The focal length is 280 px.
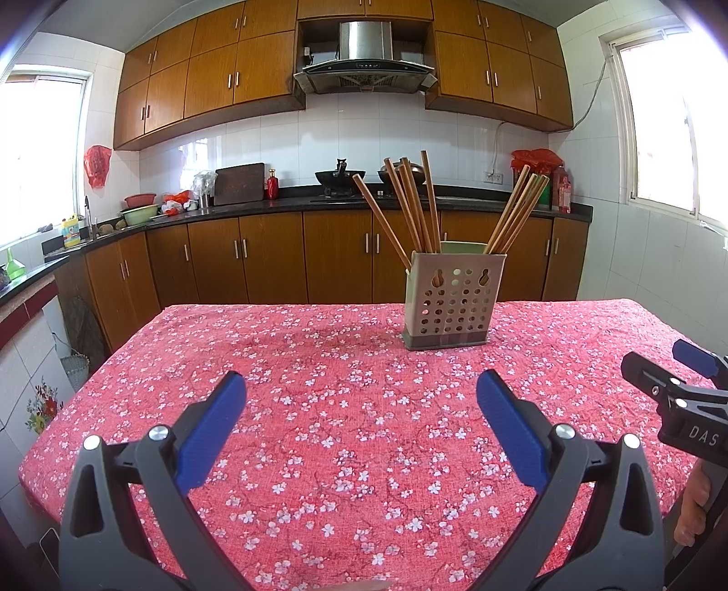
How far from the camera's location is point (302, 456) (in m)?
0.22

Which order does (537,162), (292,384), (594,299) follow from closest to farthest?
(292,384) → (594,299) → (537,162)

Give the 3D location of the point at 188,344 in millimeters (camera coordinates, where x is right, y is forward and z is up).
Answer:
(-276, 378, -76)

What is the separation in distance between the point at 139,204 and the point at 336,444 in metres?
2.40

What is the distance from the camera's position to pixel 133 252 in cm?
133.3

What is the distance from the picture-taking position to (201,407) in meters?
0.08

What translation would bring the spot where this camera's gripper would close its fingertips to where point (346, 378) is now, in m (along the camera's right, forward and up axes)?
(-0.018, 0.198, -0.063)

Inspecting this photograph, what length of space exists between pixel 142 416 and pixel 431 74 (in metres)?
1.94

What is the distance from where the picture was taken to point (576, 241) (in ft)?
4.85

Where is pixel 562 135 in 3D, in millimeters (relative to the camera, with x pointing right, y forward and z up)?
(1593, 1512, 1287)

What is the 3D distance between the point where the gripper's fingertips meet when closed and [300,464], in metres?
0.15

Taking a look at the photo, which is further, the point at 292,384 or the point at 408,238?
the point at 408,238

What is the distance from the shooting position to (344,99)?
1.66 m

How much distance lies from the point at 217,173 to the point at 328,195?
37.62 inches

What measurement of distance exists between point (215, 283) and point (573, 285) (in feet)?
8.03

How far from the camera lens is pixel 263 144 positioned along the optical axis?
70.03 inches

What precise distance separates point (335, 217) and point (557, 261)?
1.47 metres

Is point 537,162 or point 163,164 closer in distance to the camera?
point 537,162

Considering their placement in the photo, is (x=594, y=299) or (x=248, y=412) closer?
(x=248, y=412)

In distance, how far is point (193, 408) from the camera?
7.5 cm

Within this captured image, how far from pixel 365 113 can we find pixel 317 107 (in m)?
0.36

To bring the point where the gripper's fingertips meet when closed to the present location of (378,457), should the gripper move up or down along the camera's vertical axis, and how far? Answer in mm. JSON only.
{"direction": "down", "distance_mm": 109}

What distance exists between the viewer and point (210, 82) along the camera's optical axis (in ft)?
4.09

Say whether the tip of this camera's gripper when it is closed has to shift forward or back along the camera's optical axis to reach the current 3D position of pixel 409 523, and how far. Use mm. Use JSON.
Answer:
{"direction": "forward", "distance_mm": 26}

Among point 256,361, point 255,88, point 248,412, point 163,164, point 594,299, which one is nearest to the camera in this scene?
point 248,412

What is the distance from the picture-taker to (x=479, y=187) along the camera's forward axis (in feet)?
6.24

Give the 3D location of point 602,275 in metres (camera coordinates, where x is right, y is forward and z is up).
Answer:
(1.602, 1.352, 0.141)
